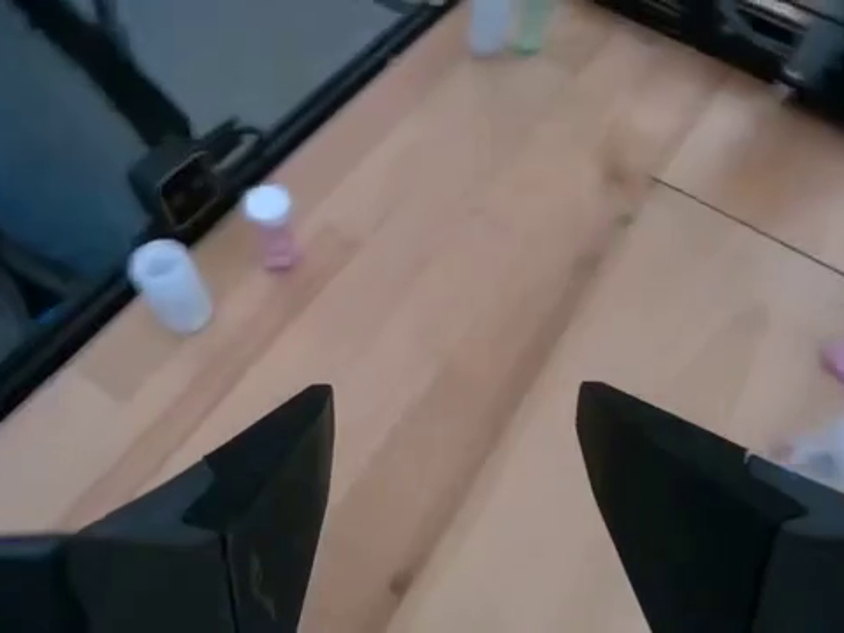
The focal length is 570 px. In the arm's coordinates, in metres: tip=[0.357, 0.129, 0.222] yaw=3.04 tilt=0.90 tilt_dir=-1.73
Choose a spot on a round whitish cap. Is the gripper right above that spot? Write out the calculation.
Round whitish cap: pixel (268, 203)
Where the gripper would land: (407, 565)
Offset right in the image ≈ -0.089 m
Offset up in the image ≈ 0.191 m
Image right, in the arm's axes = (cos(yaw), sin(yaw)) = (cos(3.04), sin(3.04)) = (-0.995, 0.101)
Image up, in the arm's axes = (-sin(yaw), cos(yaw)) = (-0.101, -0.995)
Move = offset right × image right + offset up × image up = -0.089 × (-0.995, 0.101) + 0.191 × (-0.101, -0.995) = (0.069, -0.199) m
New position = tip + move = (0.357, 0.129) + (0.069, -0.199) = (0.426, -0.070) m
Length of the move = √(0.069² + (-0.199)²) = 0.211 m
Lined up (within 0.02 m)? 0.211 ≥ 0.02, so no
